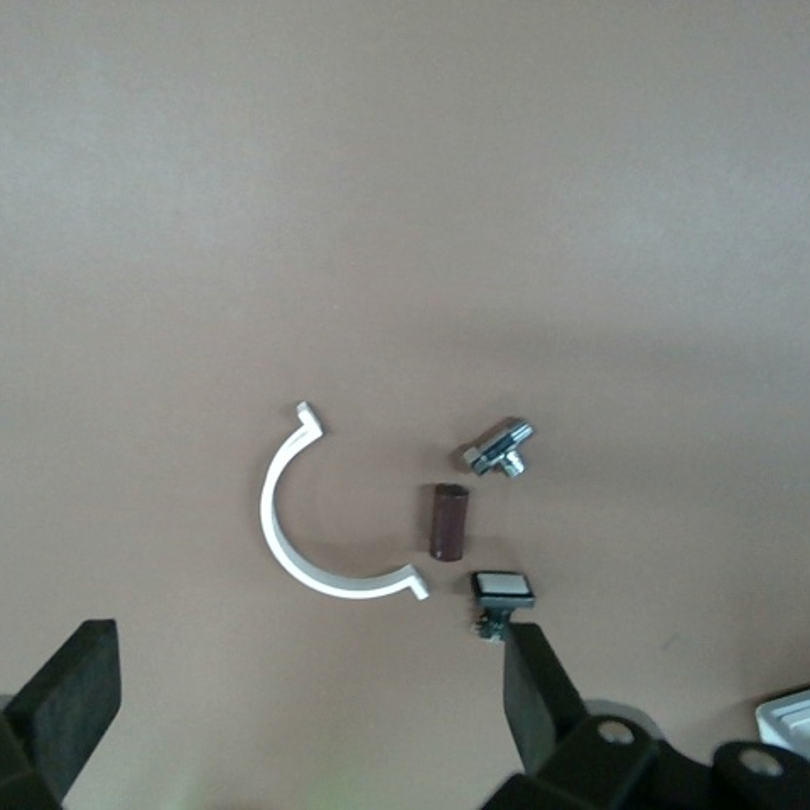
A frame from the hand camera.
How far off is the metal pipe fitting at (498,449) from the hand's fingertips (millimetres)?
About 398 millimetres
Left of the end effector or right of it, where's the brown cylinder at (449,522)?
Right
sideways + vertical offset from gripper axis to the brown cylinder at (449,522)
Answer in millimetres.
90 millimetres right / 63 millimetres down
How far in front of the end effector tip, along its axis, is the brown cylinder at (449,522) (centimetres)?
About 37.8 centimetres
